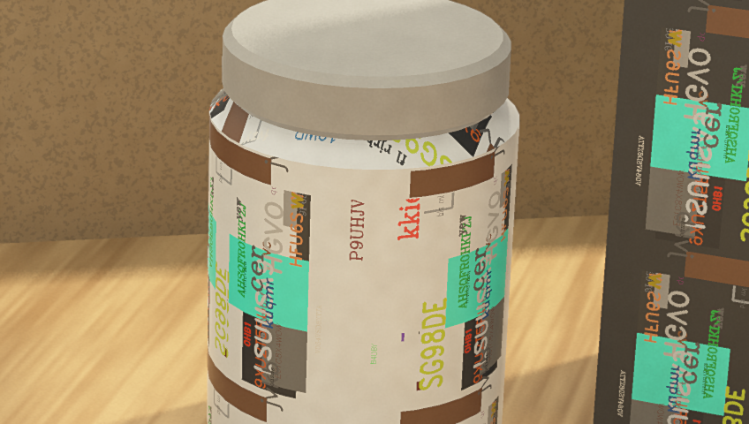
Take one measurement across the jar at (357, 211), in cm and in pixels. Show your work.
Physical size ≈ 7.1 cm
Edge pixels: (208, 211), (513, 213)
Size in pixels = √((513 − 208)² + (213 − 211)²) = 305 px
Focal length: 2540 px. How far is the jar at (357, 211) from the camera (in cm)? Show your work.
Distance = focal length × physical size / size in pixels = 2540 × 7.1 / 305 = 59.1 cm
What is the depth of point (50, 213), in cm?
73.0
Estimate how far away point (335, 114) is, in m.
0.558
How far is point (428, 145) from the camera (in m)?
0.565
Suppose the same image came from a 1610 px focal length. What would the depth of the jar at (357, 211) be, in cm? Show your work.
Distance = focal length × physical size / size in pixels = 1610 × 7.1 / 305 = 37.5 cm
